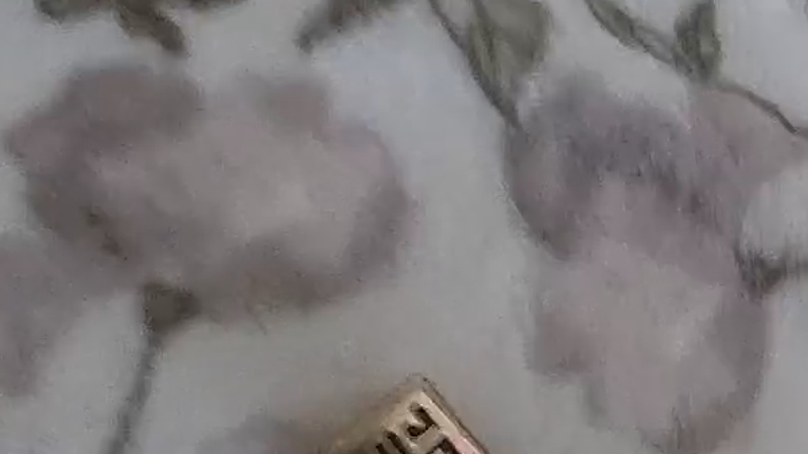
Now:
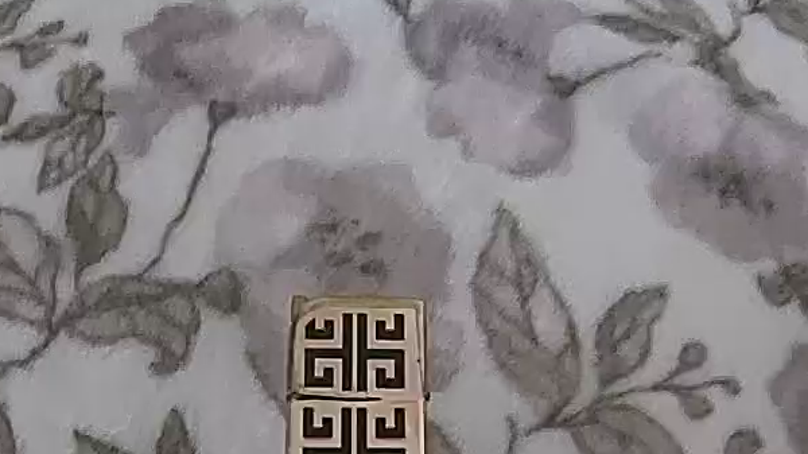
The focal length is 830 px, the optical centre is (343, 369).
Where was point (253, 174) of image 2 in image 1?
[217, 446]
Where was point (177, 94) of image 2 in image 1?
[88, 266]
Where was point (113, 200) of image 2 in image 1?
out of view
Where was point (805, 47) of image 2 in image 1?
out of view
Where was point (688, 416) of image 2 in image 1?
out of view
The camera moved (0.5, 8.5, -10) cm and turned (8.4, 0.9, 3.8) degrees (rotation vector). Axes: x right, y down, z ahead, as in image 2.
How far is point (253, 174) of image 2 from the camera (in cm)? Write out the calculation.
Match in image 1: (217, 446)
Lens distortion: small
Without the rotation = (217, 446) rotated by (-8.4, -0.9, -3.8) degrees = (210, 581)
Parallax in y = 581 − 174 = 407 px
Pixels from centre = 581 − 369 = 212 px
Depth = (focal length × move down − pixels from centre × move ahead) ÷ parallax = (830 × 8.5 − 212 × (-10)) ÷ 407 = (7055 − (-2120)) ÷ 407 = 9175 ÷ 407 = 22.5 cm
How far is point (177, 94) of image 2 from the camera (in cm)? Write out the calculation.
Match in image 1: (88, 266)
Lens distortion: too large to triangulate
Depth by eye ≈ 22.9 cm
